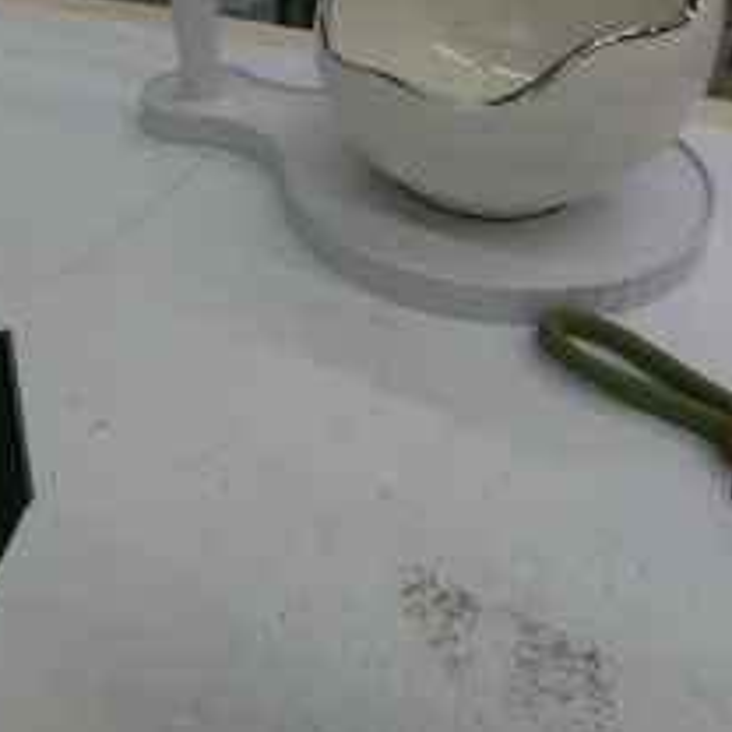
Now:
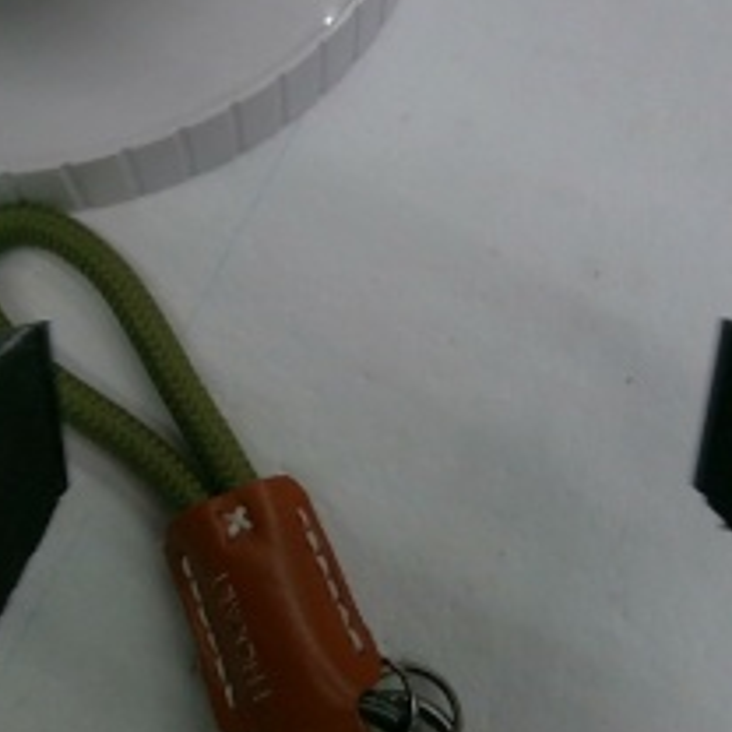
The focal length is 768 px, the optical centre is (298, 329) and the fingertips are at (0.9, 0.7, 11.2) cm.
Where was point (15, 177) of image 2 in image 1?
[545, 292]
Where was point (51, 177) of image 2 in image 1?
[559, 294]
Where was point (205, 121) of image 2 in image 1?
[644, 274]
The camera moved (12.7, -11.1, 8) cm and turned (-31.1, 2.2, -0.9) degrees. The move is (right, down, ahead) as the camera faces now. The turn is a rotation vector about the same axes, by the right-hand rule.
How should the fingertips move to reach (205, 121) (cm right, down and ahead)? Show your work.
Match in image 1: (644, 274)
Lens distortion: small
Corrected for the turn = (644, 274) rotated by (31.1, -2.2, 0.9) degrees = (683, -199)
Parallax in x = 683 − 205 = 478 px
Pixels from centre = 683 − 298 = 385 px
Depth = (focal length × move right − pixels from centre × move ahead) / parallax = (768 × 12.7 − 385 × 8) / 478 = (9753.6 − 3080) / 478 = 6673.6 / 478 = 14.0 cm
Right of the camera = (x − centre x) × depth / focal length = (205 − 298) × 14.0 / 768 = -1.7 cm
Down from the camera = (y − centre y) × depth / focal length = (121 − 329) × 14.0 / 768 = -3.8 cm
From the fingertips = (right, down, depth) − fingertips = (-1.7, -3.8, 14.0) − (0.9, 0.7, 11.2) = (-2.6, -4.5, 2.8) cm
Between the fingers? no
